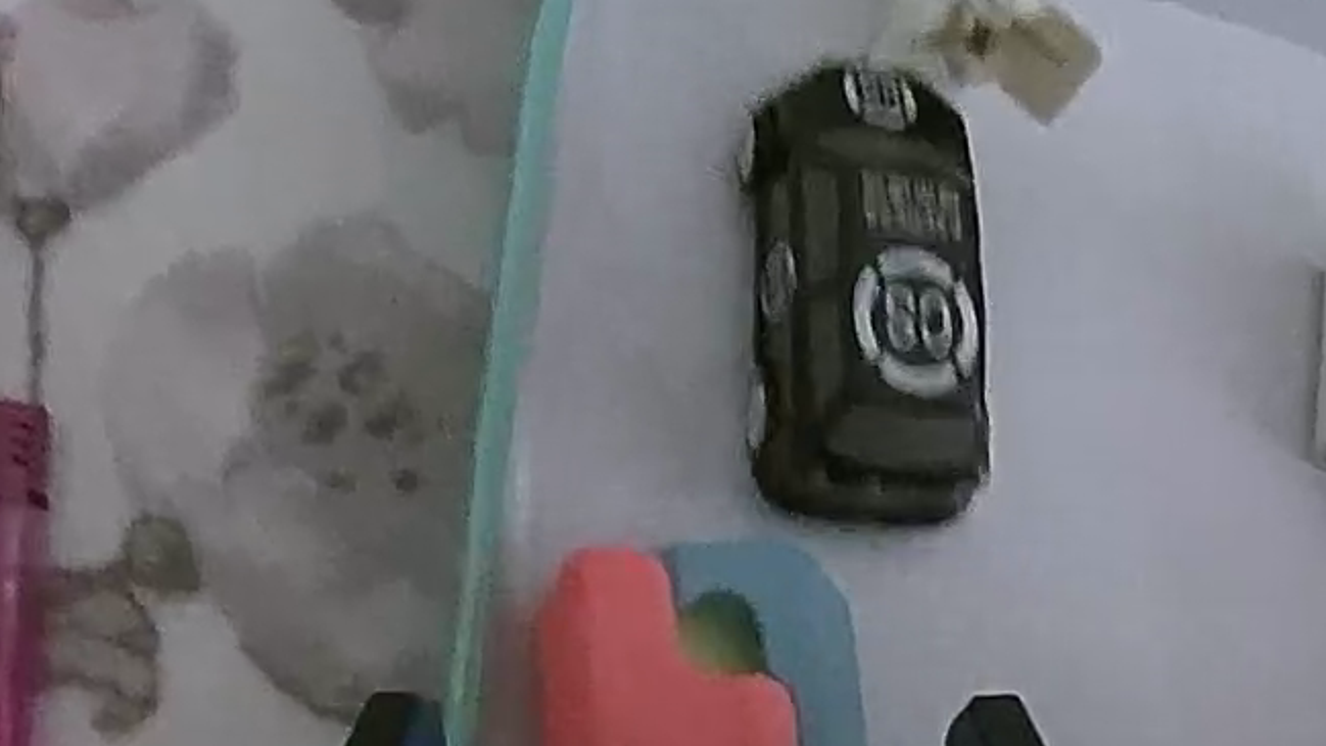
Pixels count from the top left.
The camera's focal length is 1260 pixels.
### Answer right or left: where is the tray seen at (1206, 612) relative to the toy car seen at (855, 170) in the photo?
Right

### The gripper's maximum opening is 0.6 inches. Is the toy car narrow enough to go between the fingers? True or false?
False

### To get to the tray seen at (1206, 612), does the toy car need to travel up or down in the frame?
Down

